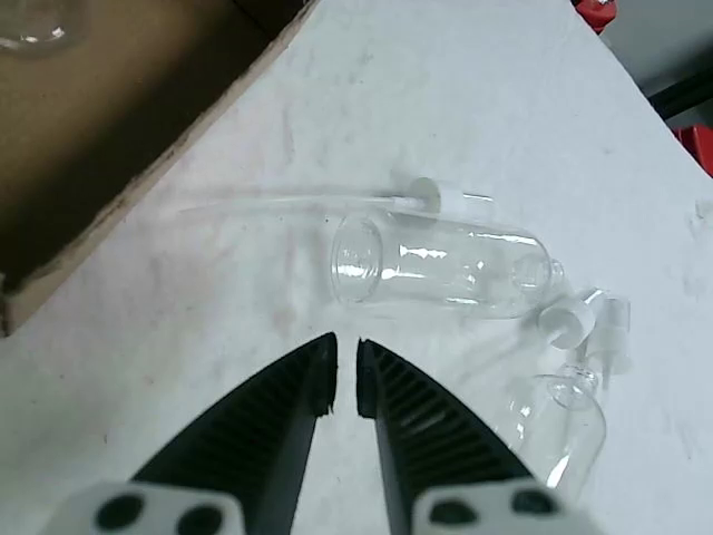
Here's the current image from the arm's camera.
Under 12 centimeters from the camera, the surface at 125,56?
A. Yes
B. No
B
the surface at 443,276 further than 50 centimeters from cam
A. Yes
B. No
B
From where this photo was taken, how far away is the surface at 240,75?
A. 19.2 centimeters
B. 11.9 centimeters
A
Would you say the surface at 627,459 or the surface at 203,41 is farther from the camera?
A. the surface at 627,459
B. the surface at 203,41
A
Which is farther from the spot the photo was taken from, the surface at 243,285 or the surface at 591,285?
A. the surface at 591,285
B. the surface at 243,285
A
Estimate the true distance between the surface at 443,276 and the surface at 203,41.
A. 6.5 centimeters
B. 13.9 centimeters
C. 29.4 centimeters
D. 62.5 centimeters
B
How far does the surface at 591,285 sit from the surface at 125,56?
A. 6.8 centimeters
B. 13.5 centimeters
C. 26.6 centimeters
C
